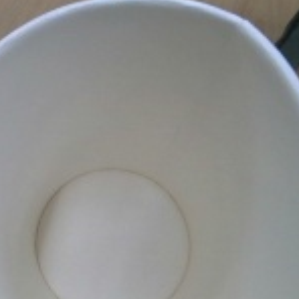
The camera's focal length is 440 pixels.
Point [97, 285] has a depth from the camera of 12.3 cm.
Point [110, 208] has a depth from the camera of 12.8 cm.
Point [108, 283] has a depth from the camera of 12.3 cm.
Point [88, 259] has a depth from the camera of 12.5 cm.
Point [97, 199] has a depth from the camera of 12.8 cm.
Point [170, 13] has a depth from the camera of 8.5 cm.
